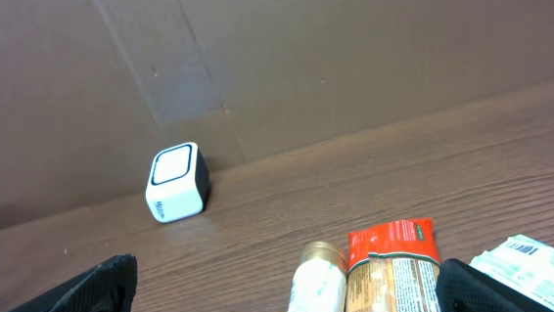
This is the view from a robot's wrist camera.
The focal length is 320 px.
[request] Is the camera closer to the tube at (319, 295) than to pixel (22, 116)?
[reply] Yes
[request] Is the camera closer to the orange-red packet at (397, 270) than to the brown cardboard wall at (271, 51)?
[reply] Yes
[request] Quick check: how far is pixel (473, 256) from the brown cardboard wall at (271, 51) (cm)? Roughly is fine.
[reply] Approximately 44 centimeters.
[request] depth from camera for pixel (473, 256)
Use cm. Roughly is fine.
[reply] It's 29 centimeters away.
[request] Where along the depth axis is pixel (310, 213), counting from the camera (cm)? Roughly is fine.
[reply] Approximately 44 centimeters.
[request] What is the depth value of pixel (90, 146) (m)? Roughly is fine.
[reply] That's 0.70 meters.
